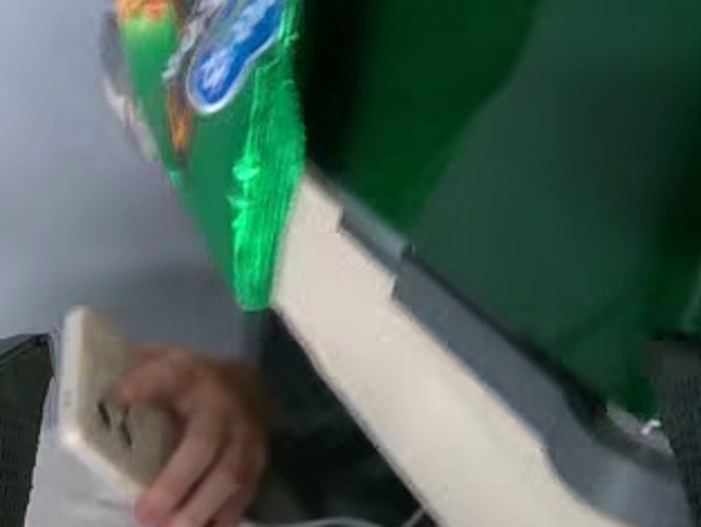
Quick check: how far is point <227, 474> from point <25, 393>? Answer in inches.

16.9 inches

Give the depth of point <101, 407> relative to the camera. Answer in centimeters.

45.1 centimeters

